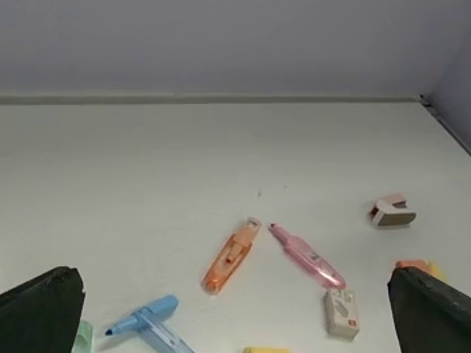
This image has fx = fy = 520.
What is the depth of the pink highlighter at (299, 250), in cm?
61.8
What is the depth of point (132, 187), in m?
0.61
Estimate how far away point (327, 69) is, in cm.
89.0
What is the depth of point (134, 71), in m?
0.74
